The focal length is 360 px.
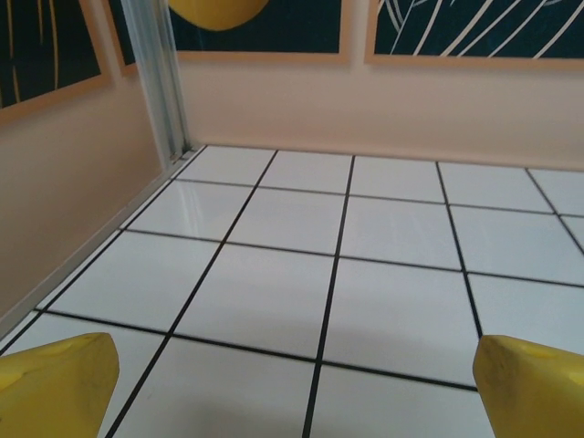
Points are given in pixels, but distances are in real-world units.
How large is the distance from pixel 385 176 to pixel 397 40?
160mm

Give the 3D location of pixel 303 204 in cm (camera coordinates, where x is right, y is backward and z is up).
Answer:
(1.3, -36.7, 1.6)

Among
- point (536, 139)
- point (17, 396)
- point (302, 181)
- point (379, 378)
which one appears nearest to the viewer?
point (17, 396)

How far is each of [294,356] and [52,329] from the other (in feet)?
0.544

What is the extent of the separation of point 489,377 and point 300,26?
1.444ft

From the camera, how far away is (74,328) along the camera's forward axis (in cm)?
24.3

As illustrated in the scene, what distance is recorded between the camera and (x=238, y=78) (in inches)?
19.02

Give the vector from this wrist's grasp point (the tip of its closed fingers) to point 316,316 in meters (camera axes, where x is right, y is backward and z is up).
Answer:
(0.016, -0.155, -0.031)

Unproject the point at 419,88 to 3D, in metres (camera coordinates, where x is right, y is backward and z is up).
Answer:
(0.158, -0.439, 0.163)

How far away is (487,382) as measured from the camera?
89 millimetres

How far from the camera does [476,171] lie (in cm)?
41.7

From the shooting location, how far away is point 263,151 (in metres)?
0.476

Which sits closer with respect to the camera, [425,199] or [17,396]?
[17,396]

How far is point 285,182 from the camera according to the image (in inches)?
15.90

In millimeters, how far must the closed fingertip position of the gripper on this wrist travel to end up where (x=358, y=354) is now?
143

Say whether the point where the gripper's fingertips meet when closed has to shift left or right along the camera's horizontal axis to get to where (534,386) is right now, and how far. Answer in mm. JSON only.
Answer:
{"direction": "right", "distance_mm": 48}

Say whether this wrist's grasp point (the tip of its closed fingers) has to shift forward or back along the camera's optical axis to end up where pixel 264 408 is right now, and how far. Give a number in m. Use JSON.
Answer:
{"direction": "forward", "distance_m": 0.102}

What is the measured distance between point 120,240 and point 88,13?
24.7 centimetres

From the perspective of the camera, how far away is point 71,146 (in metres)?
0.363

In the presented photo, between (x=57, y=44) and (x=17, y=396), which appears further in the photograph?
(x=57, y=44)

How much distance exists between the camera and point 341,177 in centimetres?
41.3

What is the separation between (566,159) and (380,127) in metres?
0.232

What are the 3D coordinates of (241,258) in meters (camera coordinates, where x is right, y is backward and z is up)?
(-0.041, -0.300, -0.031)

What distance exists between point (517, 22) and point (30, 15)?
1.567ft

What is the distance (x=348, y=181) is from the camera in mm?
405

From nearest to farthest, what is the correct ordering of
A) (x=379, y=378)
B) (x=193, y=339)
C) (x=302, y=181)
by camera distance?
(x=379, y=378), (x=193, y=339), (x=302, y=181)

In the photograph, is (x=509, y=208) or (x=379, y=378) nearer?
(x=379, y=378)
